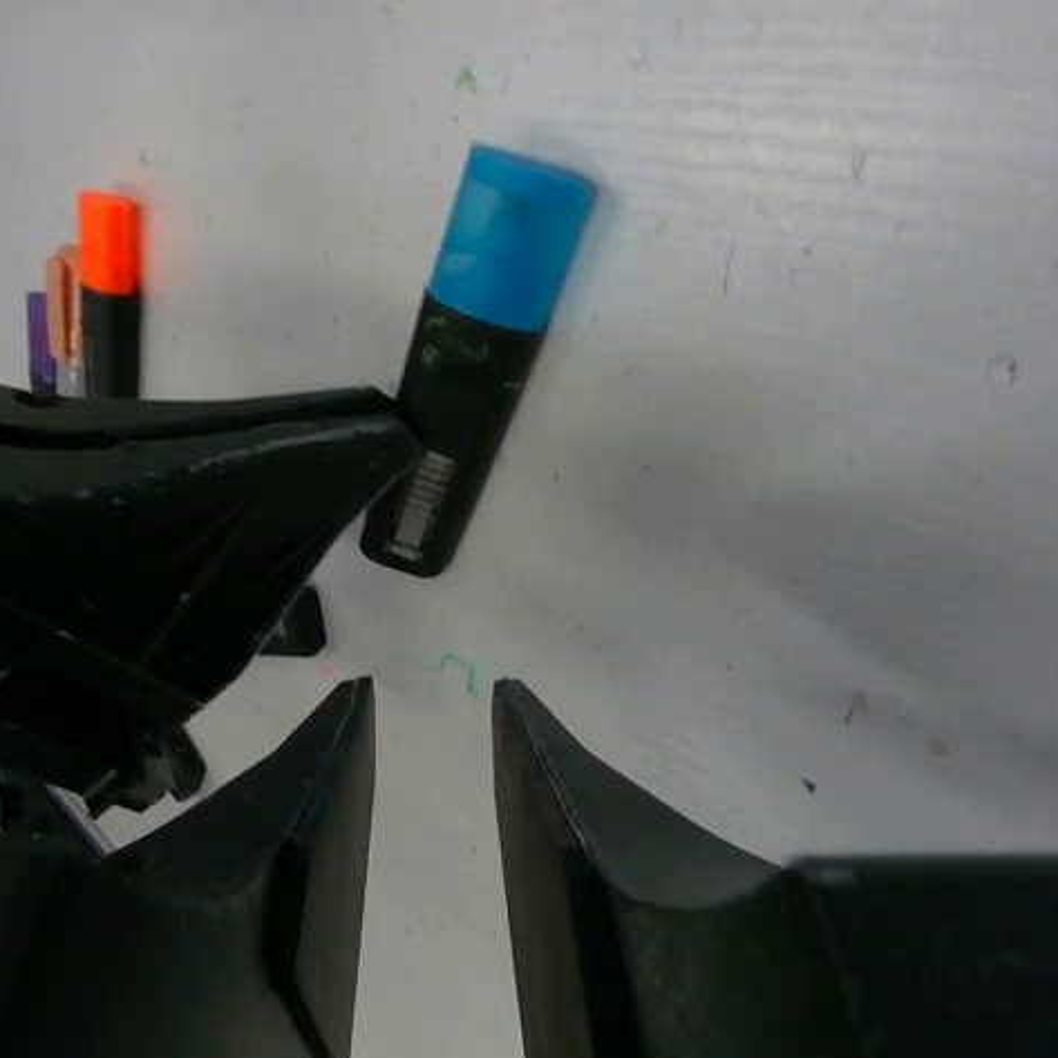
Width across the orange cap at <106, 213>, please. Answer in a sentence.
It's about 2.1 centimeters across.
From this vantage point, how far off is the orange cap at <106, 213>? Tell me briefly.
About 31.0 centimeters.
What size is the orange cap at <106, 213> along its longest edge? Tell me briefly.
Probably 3.4 centimeters.
